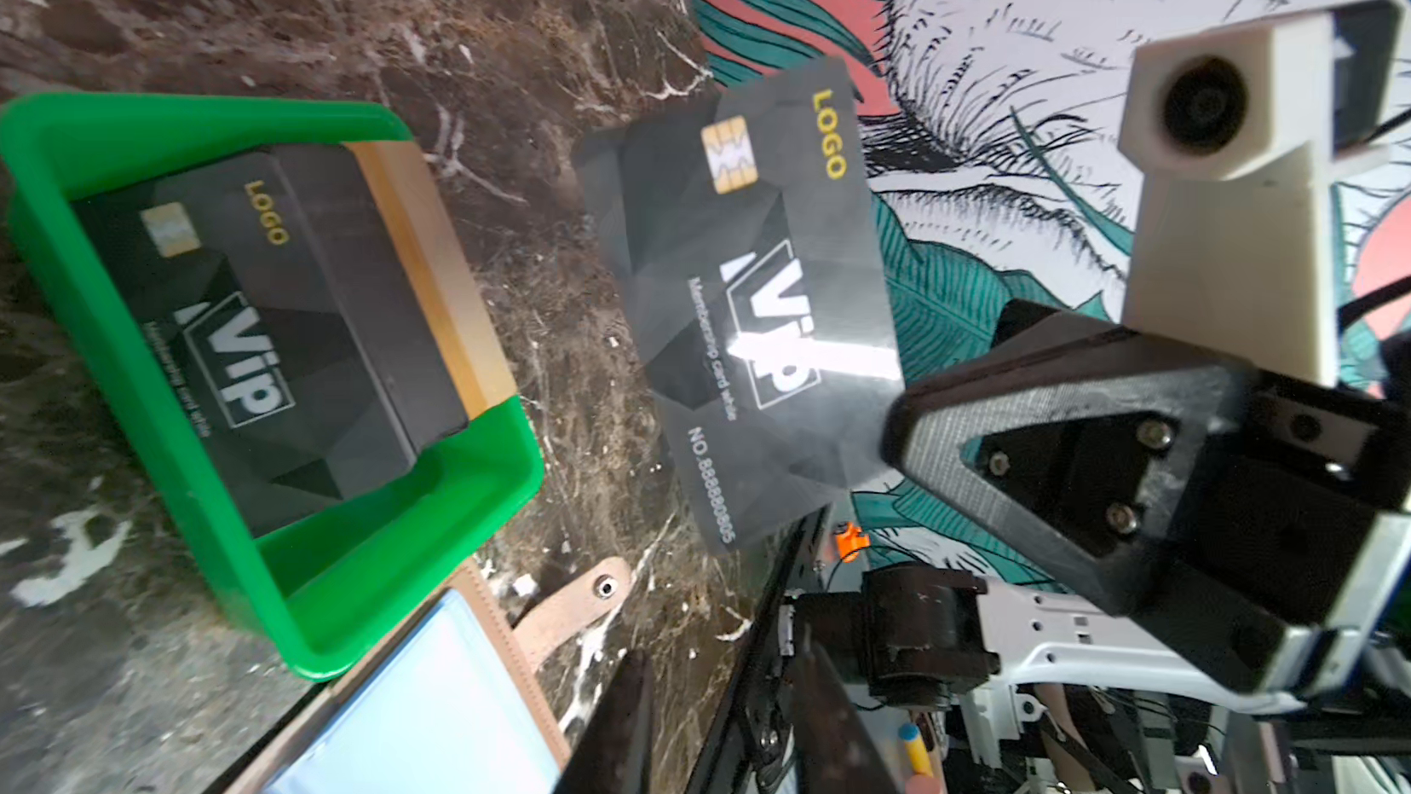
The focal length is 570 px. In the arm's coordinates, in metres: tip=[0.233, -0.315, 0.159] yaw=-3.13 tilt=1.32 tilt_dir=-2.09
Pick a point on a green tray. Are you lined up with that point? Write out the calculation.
Green tray: at (322, 583)
Going straight down, the gripper lands at: (219, 692)
Error right in the picture ~ 0.012 m
Error up in the picture ~ 0.026 m
Picture right, in the arm's axes = (cos(yaw), sin(yaw)) = (cos(-3.13), sin(-3.13)) = (-1.000, -0.012)
Picture up, in the arm's axes = (-sin(yaw), cos(yaw)) = (0.012, -1.000)
Move = error right * picture right + error up * picture up = 0.012 * (-1.000, -0.012) + 0.026 * (0.012, -1.000) = (-0.012, -0.026) m
Goal = tip + move = (0.233, -0.315) + (-0.012, -0.026) = (0.221, -0.341) m
Distance to move = sqrt((-0.012)**2 + (-0.026)**2) = 0.029 m
Lined up (within 0.02 m)? 0.029 >= 0.02, so no
